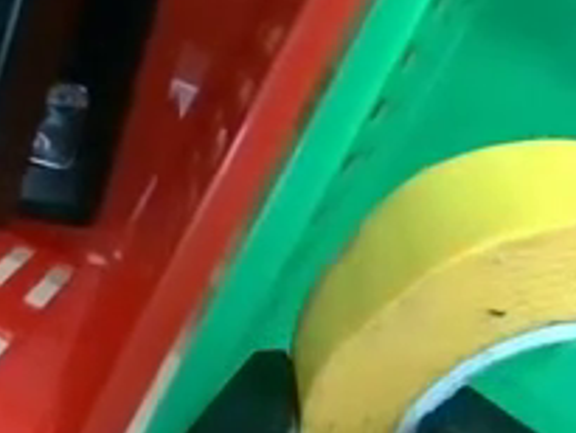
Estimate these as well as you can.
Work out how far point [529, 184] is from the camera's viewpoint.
Approx. 92mm.
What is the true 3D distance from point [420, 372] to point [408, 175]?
Approx. 65mm.
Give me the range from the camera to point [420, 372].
Approx. 88mm.
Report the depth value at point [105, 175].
Approx. 144mm.
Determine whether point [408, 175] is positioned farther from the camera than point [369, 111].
Yes.
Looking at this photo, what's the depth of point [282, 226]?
Approx. 94mm.
